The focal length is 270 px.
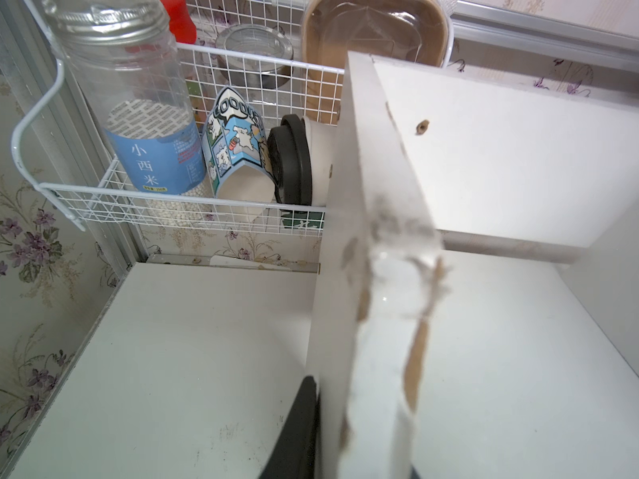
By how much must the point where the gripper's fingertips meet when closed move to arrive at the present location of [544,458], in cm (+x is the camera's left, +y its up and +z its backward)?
(-8.5, -3.5, -0.9)

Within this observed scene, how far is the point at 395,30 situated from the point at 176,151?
193mm

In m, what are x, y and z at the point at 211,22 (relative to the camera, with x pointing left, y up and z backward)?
(0.114, 0.218, -0.295)

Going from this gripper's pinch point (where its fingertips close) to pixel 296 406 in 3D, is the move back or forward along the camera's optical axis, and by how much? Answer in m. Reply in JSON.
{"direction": "back", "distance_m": 0.027}

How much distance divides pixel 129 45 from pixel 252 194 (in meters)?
0.112

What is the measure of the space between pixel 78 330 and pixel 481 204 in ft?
1.782

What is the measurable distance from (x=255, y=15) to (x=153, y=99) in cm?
17.0

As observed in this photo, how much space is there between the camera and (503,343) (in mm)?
138

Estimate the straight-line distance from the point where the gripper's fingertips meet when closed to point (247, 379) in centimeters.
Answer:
31.3

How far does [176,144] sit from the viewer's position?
0.204m

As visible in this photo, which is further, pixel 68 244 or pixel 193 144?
pixel 68 244

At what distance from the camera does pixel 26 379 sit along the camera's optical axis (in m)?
0.353

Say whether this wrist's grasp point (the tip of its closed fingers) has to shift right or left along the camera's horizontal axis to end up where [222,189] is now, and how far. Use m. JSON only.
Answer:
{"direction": "left", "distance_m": 0.083}

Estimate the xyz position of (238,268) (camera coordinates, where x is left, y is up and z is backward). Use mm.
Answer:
(142, -48, -495)

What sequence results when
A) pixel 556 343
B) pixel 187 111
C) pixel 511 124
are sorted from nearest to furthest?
pixel 511 124 < pixel 556 343 < pixel 187 111

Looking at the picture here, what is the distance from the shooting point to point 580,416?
0.377 ft

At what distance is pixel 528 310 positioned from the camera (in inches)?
6.20

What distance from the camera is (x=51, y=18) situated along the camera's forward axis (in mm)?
145

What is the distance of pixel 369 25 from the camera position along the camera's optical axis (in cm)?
20.9

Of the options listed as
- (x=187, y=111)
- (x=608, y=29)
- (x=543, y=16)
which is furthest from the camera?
(x=608, y=29)

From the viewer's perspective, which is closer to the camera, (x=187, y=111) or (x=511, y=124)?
(x=511, y=124)

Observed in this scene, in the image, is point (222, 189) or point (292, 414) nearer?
point (292, 414)

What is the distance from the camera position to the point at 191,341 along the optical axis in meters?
0.394

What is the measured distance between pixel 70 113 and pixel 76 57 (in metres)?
0.254

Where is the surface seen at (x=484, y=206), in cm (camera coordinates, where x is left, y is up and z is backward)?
(-9.8, 1.9, -15.2)

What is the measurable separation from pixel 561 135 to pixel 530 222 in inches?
2.08

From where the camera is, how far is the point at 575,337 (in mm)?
146
